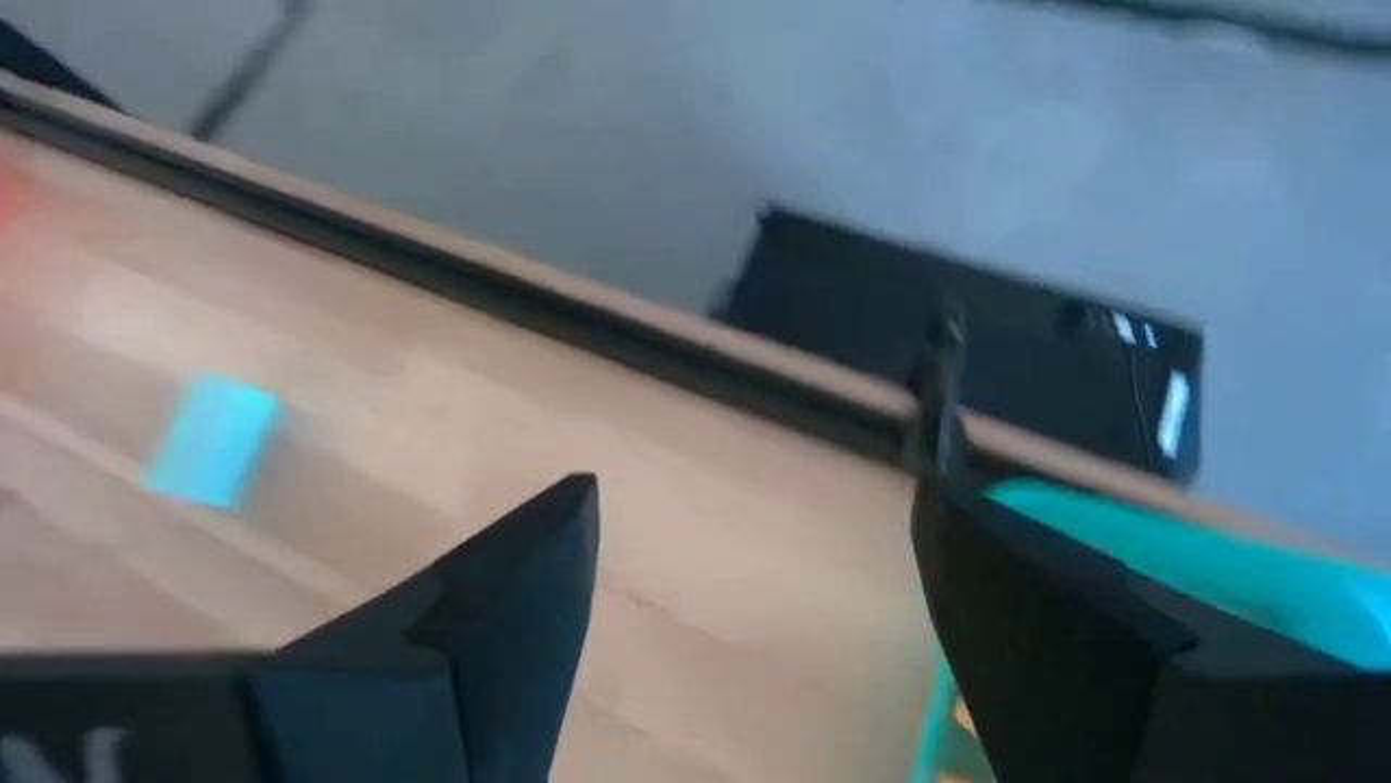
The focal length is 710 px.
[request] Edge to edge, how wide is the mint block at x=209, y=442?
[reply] approx. 1.8 in
